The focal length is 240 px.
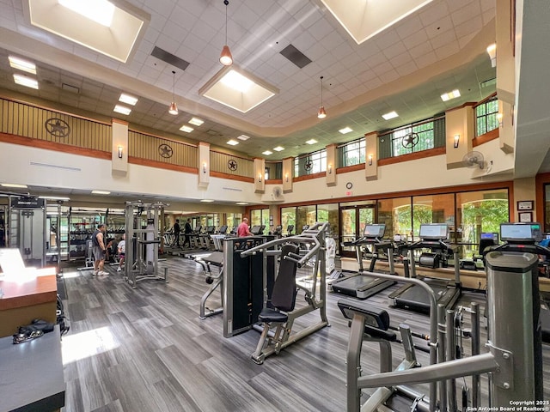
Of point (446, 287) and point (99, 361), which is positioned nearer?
point (99, 361)

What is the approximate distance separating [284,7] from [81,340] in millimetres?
6727

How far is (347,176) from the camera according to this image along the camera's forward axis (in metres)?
10.0

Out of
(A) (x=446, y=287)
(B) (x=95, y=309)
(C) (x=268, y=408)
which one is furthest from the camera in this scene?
(A) (x=446, y=287)

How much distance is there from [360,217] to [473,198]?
3.80 metres

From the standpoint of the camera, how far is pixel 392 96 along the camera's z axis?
7738 mm

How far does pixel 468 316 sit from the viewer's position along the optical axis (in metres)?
4.03

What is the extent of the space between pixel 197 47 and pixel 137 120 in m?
5.58

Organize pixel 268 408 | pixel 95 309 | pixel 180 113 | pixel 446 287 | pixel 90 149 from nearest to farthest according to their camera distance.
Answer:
pixel 268 408 < pixel 95 309 < pixel 446 287 < pixel 90 149 < pixel 180 113

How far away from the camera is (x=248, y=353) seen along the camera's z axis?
9.27 feet

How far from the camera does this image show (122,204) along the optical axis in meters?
10.0

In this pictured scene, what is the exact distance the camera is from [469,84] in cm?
719

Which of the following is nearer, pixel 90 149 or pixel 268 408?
pixel 268 408

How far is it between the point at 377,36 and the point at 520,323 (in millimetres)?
6726

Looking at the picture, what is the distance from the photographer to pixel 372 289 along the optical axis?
5.25m

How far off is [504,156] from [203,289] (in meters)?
7.78

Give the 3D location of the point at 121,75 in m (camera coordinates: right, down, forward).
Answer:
(-4.68, -3.99, 7.29)

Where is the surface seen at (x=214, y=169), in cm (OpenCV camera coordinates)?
(-277, -167, 1094)

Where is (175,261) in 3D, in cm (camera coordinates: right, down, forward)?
(-399, 223, 961)

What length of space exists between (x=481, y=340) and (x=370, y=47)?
6455mm

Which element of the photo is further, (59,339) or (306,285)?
(306,285)

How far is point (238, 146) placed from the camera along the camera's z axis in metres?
12.9

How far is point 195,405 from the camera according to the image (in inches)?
80.4
